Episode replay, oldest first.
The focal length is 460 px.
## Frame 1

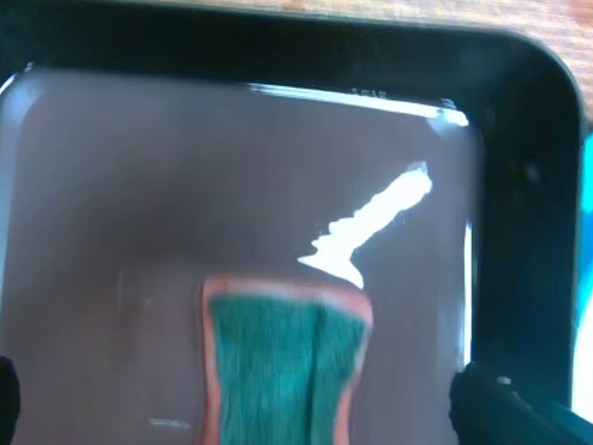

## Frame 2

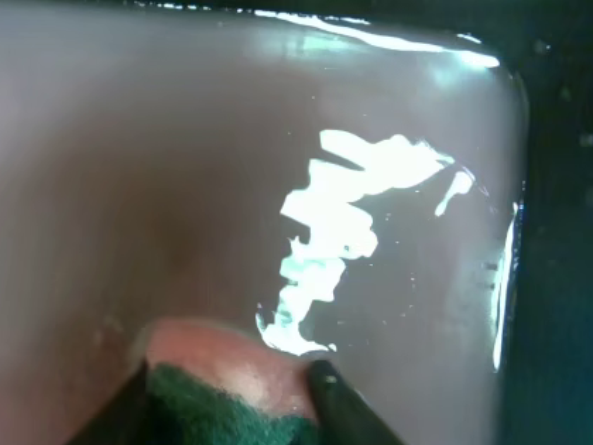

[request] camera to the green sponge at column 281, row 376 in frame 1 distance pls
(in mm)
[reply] 133 mm or so.
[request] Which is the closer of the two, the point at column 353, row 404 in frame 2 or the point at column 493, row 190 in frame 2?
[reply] the point at column 353, row 404 in frame 2
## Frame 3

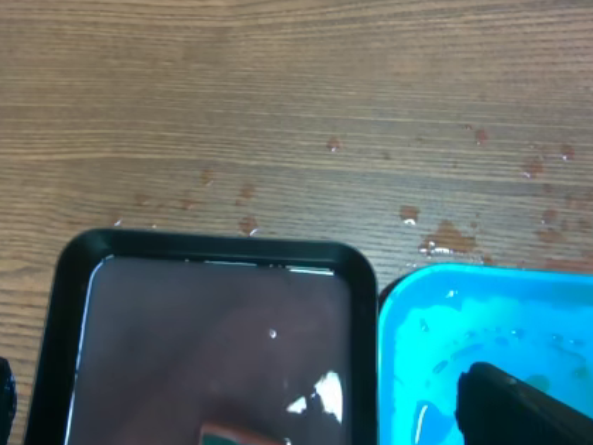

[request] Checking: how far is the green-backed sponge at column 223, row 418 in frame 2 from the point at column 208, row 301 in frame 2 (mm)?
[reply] Somewhere around 24 mm.
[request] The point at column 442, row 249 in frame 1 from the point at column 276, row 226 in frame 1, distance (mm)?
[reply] 58 mm
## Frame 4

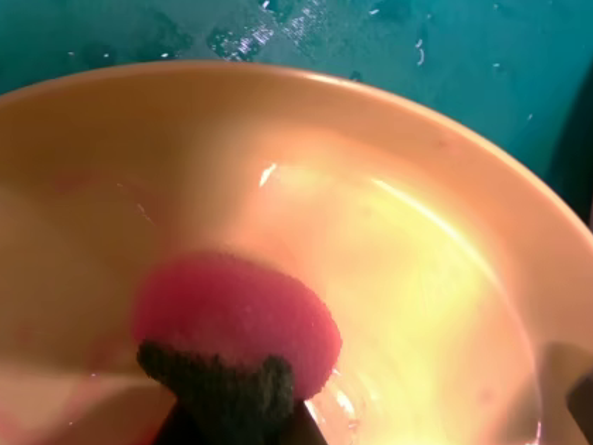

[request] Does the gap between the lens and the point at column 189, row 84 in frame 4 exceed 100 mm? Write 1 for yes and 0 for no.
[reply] 0
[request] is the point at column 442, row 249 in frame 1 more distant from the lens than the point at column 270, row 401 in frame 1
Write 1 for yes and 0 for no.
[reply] 1
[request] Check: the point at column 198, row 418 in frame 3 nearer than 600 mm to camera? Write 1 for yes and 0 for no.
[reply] 1
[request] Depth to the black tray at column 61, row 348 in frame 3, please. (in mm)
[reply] Around 258 mm.
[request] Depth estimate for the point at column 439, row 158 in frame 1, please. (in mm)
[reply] Roughly 166 mm from the viewpoint.
